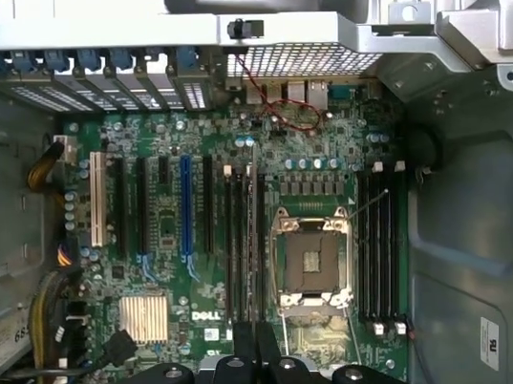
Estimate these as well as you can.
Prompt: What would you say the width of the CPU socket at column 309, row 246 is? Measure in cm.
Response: Around 7.6 centimetres

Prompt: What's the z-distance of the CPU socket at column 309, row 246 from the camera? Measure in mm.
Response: Around 355 millimetres

